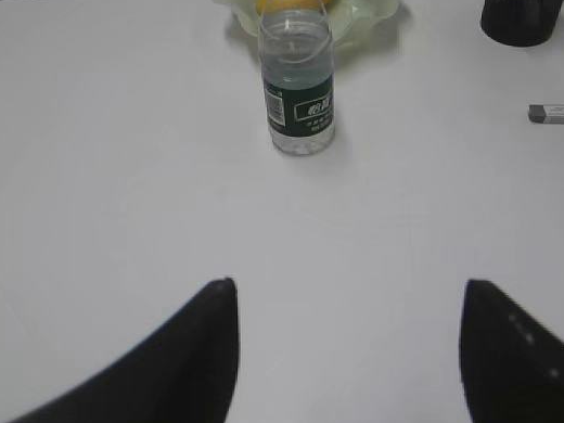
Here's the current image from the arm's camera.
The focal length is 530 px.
### Verify: TCP axis passes within 2 centimeters of the bottle at 295,37.
no

### Tell me the along-axis distance from the gripper's tips to the bottle at 295,37. (Unit: cm)
30.6

### lateral delta fingertips to the eraser at 541,113
(Unit: cm) Count right as positive.
18.4

